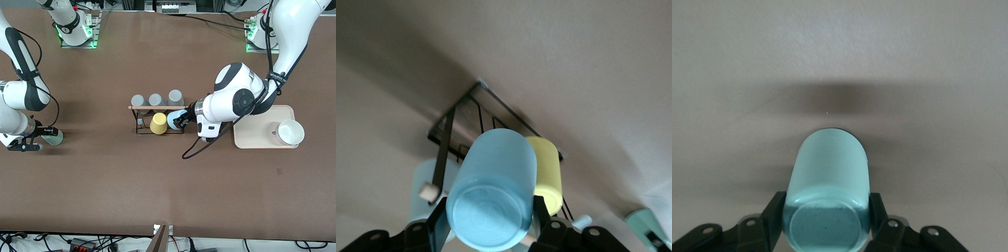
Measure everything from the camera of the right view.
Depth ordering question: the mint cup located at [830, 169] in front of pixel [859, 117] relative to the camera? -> Yes
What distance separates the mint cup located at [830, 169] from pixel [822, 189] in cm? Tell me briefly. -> 2 cm or so.
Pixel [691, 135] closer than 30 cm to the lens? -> Yes
